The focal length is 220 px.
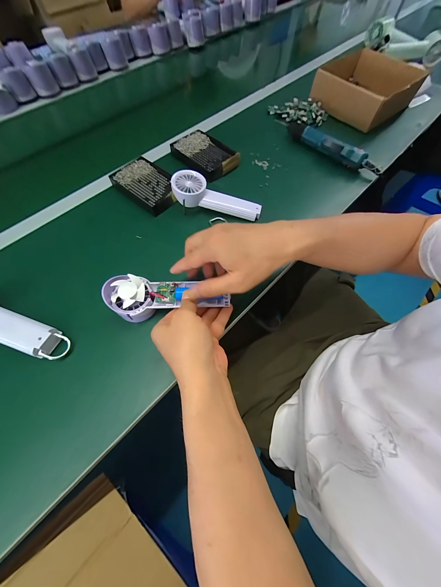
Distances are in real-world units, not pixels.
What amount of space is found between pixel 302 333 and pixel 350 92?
2.074 feet

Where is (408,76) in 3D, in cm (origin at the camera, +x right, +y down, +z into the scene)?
(57.8, -66.6, 66.3)

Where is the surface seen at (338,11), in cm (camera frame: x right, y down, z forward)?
(72.0, -172.6, 132.0)

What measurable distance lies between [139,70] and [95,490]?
1.162 metres

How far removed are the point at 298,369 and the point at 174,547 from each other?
12.74 inches

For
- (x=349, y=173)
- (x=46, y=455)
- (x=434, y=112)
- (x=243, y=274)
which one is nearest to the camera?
(x=243, y=274)

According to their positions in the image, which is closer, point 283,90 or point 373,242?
point 373,242

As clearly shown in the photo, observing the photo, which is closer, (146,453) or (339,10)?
(146,453)

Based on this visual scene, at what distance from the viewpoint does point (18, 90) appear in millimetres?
595

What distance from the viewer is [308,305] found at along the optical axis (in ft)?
1.754

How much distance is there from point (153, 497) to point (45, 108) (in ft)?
3.348

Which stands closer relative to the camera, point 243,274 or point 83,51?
point 243,274

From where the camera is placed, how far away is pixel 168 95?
0.919 metres

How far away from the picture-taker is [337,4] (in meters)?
1.271

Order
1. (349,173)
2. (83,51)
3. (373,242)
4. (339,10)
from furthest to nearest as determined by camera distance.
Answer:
1. (339,10)
2. (83,51)
3. (349,173)
4. (373,242)

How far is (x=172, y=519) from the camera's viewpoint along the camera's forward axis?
1.114ft

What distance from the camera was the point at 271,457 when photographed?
378 millimetres

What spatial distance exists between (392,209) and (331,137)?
108.6 centimetres

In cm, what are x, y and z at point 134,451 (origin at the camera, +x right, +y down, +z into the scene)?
(-15.4, 28.3, 38.5)

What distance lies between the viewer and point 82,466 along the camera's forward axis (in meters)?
0.415

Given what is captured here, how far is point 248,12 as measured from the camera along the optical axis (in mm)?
914

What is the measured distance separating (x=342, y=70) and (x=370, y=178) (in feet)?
1.299

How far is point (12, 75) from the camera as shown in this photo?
0.575 meters
